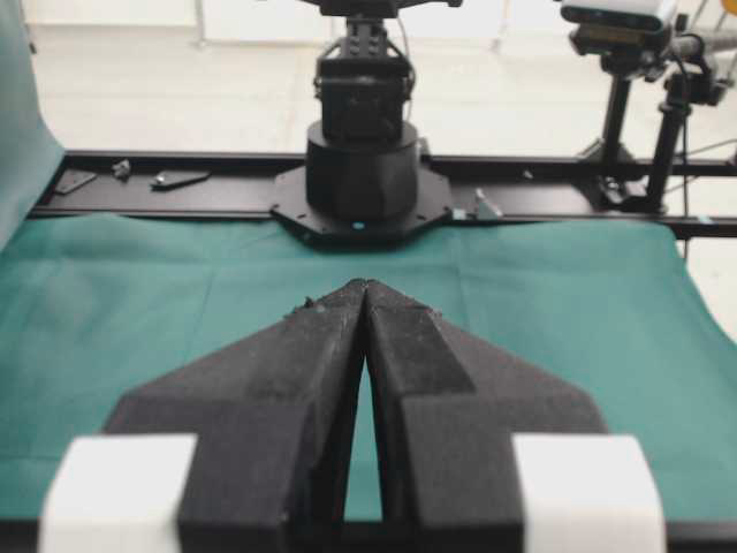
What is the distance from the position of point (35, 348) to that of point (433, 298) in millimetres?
301

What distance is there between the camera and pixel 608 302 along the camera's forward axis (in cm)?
60.3

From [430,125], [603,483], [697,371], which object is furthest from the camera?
[430,125]

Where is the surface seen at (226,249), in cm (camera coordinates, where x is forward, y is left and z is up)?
(64.6, 11.4, 2.0)

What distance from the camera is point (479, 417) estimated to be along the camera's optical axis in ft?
0.197

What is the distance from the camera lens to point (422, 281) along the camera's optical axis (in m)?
0.613

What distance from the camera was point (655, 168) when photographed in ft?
2.542

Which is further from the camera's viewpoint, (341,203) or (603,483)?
(341,203)

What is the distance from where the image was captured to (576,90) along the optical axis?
10.008ft

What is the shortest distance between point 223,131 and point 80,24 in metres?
1.454

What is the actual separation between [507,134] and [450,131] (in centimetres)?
20.7

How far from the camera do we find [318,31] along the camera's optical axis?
339.5 cm

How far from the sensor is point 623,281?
628mm

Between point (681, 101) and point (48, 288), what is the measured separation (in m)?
0.644

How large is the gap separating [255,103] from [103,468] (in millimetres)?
2838

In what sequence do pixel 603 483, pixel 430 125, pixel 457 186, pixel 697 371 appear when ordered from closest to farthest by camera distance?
1. pixel 603 483
2. pixel 697 371
3. pixel 457 186
4. pixel 430 125

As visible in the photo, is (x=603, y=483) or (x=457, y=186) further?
(x=457, y=186)

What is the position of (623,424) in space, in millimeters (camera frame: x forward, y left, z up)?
(492, -181, -103)

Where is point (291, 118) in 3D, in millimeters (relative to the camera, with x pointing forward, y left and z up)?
(2676, 232, 561)

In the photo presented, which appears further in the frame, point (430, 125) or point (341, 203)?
point (430, 125)

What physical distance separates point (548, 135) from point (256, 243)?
2.278m

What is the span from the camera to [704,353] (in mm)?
560

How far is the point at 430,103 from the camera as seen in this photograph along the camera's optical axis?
9.482ft
